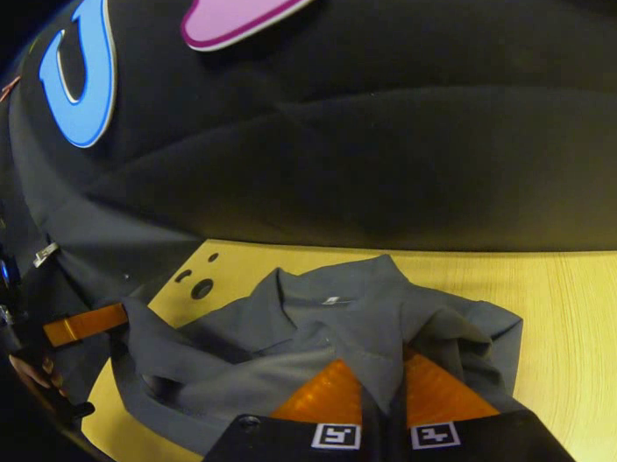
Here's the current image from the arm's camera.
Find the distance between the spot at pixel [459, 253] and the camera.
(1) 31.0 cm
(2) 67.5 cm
(1) 31.0 cm
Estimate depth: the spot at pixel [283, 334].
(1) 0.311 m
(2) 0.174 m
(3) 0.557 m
(1) 0.311 m
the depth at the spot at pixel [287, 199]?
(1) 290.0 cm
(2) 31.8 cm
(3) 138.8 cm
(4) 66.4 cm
(2) 31.8 cm
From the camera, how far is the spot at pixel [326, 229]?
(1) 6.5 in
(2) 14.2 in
(2) 14.2 in
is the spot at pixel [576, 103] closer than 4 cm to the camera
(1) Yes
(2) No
(2) No
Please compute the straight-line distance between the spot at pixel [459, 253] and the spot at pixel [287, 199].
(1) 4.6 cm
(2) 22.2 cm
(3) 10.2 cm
(2) 22.2 cm
